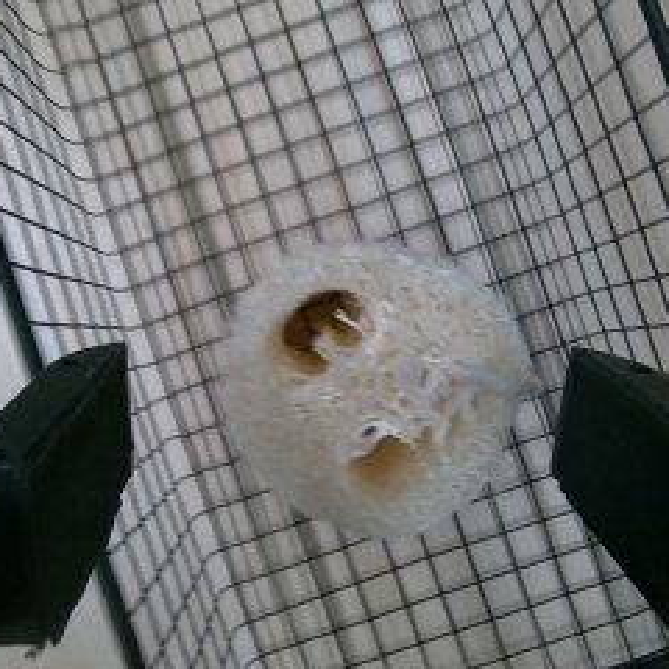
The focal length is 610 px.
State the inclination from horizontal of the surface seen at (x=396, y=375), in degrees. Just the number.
19
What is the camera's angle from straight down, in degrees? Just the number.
2
